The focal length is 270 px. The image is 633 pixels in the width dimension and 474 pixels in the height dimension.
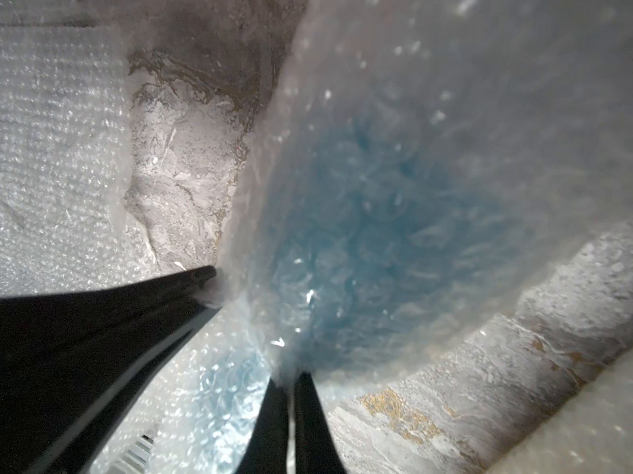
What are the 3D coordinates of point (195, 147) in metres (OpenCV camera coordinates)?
(-0.079, -0.054, 0.167)

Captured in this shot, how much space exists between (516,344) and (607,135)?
0.095 meters

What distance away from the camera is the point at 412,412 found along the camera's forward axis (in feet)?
0.578

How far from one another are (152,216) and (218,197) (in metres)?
0.065

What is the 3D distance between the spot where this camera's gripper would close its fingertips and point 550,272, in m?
0.124

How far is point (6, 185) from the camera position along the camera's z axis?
0.238 m

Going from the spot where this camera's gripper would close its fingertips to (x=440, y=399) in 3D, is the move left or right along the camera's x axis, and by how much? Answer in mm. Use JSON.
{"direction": "right", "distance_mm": 81}

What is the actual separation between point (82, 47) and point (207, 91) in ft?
0.343

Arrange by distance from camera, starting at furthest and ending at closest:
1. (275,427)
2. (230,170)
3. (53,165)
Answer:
(53,165) → (230,170) → (275,427)

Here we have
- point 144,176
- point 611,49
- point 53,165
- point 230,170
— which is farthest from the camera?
point 53,165

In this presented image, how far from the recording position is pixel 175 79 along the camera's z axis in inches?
6.21

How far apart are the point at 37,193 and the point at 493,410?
1.266ft

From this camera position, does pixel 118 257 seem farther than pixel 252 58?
Yes

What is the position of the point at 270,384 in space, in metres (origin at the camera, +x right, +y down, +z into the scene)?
(-0.015, 0.043, 0.084)

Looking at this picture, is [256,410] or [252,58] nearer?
[252,58]

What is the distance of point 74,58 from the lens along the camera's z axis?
6.84 inches

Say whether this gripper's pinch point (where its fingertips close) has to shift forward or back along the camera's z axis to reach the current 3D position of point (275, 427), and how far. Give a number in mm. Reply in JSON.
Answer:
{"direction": "back", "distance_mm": 29}

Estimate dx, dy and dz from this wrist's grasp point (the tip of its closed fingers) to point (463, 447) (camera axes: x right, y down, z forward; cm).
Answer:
(9.6, 7.1, 7.7)

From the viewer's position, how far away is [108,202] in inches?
7.99

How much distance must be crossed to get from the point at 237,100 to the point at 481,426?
227 millimetres

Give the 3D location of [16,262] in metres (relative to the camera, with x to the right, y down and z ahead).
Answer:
(-0.336, 0.026, 0.274)

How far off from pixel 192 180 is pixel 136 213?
63 millimetres

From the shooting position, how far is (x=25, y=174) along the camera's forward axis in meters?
0.224

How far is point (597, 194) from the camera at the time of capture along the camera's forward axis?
0.117 m

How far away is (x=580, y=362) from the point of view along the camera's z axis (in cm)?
13.8

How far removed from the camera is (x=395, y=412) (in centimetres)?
18.0

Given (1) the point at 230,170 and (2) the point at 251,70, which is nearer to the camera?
(2) the point at 251,70
